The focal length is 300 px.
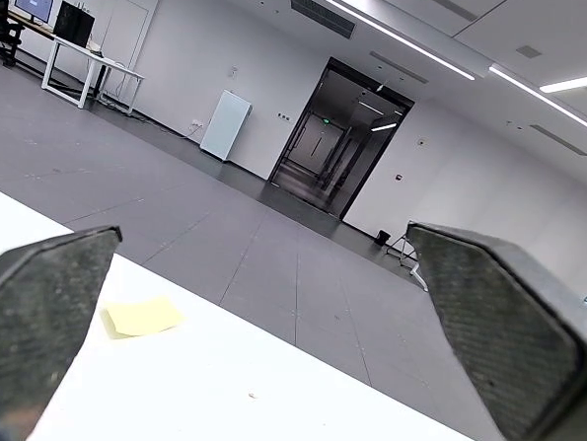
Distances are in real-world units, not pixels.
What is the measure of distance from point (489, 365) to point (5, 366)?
0.093 m

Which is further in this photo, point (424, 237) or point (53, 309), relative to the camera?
point (424, 237)

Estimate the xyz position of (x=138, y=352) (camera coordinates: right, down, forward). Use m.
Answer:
(-0.162, 0.138, 0.305)

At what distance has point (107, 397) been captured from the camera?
252mm

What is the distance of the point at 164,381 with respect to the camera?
0.957 feet

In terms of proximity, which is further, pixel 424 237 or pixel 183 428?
pixel 183 428

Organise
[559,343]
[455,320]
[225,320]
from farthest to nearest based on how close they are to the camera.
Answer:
1. [225,320]
2. [455,320]
3. [559,343]

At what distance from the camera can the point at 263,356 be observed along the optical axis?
0.392m

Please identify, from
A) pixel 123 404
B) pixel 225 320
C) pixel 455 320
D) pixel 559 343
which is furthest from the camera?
pixel 225 320

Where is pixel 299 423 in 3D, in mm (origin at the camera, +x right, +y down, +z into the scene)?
(6, 223, 327)

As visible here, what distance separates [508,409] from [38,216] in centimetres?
53.6

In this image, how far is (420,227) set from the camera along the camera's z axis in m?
0.090

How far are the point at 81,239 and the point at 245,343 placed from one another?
14.13 inches

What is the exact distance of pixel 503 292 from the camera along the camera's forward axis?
6.0 cm

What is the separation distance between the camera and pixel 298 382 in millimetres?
383

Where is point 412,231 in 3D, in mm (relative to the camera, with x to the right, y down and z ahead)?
(36, 3, 93)

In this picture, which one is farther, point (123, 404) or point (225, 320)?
point (225, 320)

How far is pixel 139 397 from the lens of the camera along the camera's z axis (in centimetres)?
26.6

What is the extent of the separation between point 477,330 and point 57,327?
94 mm

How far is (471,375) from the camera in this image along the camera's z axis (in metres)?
0.071

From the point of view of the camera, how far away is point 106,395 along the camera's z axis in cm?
25.3

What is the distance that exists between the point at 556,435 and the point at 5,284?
0.098m

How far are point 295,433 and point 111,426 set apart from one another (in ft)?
0.586
